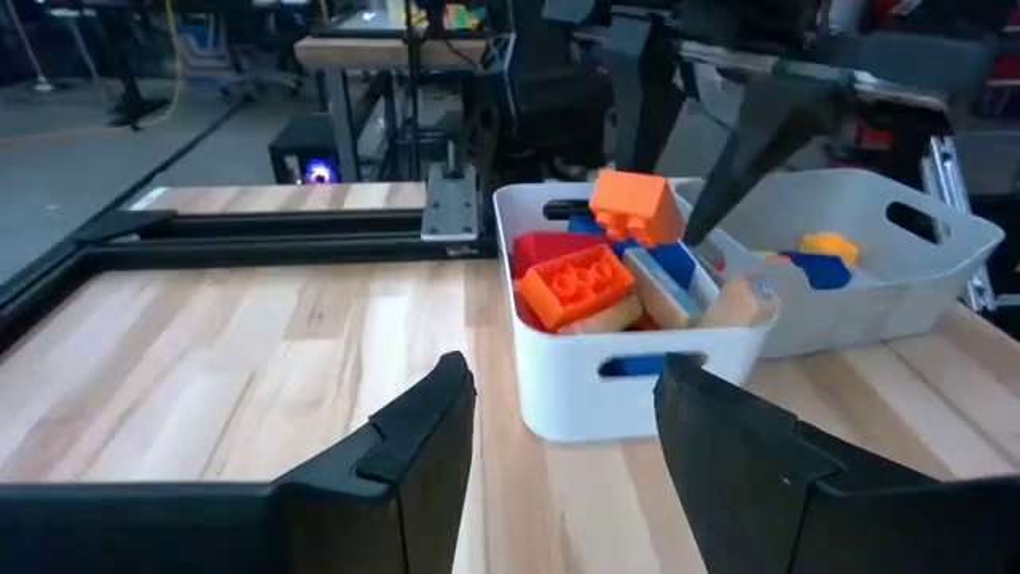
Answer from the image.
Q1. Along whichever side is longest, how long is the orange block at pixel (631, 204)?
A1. 4.3 centimetres

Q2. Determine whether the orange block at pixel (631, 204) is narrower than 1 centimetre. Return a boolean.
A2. false

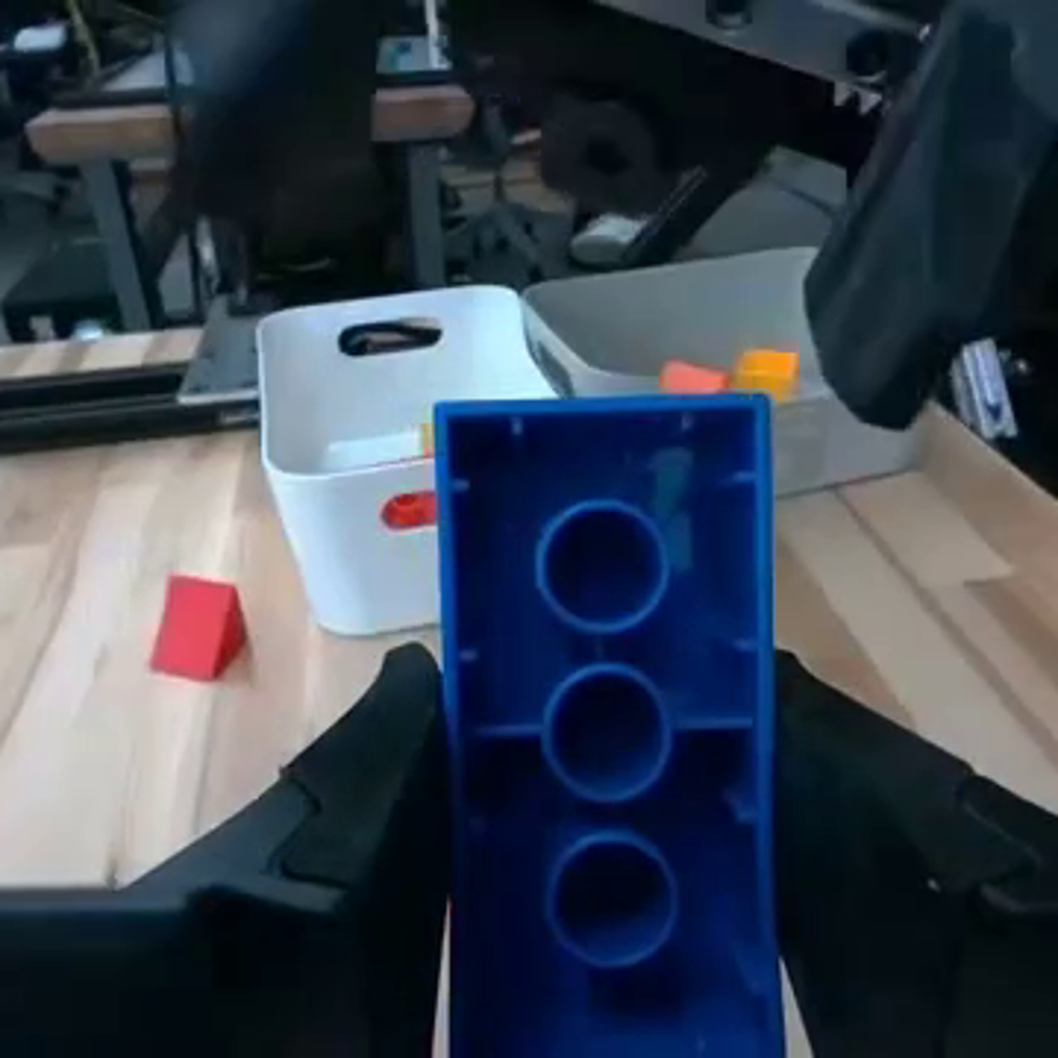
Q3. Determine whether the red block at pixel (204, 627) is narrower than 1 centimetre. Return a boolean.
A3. false

